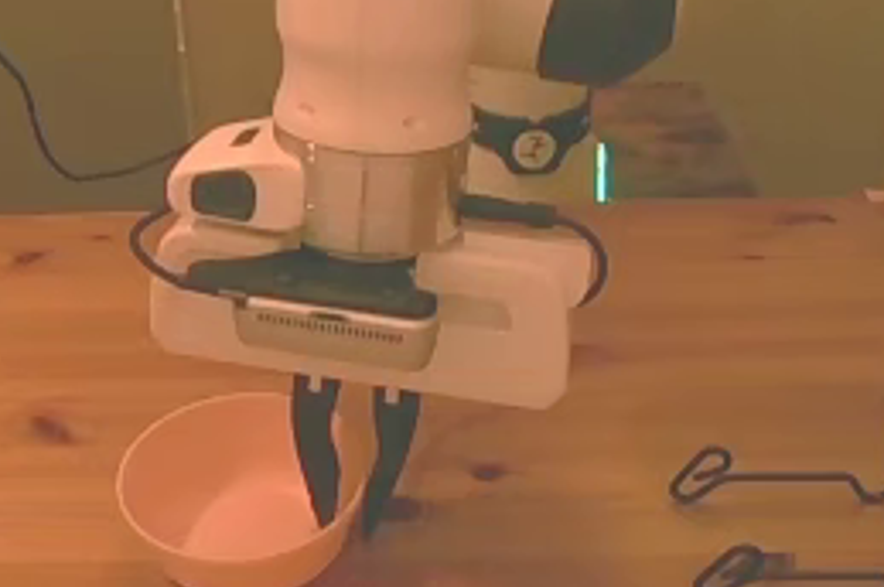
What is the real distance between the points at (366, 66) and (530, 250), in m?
0.115
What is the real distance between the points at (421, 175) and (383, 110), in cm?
3.3
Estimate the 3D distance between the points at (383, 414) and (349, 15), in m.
0.203
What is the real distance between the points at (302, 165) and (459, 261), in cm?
8.3
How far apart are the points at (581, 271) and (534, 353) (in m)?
0.042
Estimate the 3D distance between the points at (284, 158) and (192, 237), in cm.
6.4
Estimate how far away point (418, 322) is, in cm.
61.3
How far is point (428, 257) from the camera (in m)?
0.597
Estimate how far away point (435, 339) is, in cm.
61.4
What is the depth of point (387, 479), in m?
0.662
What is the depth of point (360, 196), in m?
0.564
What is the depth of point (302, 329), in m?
0.629
